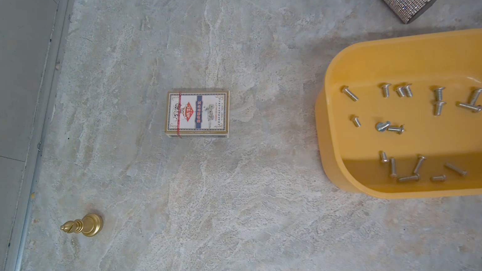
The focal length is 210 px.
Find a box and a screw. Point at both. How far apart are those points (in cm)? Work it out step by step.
Box: at (196, 111), depth ≈ 28.3 cm
Screw: at (451, 166), depth ≈ 25.4 cm
Gap in the image plane ≈ 32.2 cm
Depth gap = 28.3 − 25.4 = 2.9 cm
Distance = √(gap in the image plane² + depth gap²) = √(32.2² + 2.9²) = 32.3 cm
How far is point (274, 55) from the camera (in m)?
0.307
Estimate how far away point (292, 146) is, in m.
0.282
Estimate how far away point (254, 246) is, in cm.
26.5
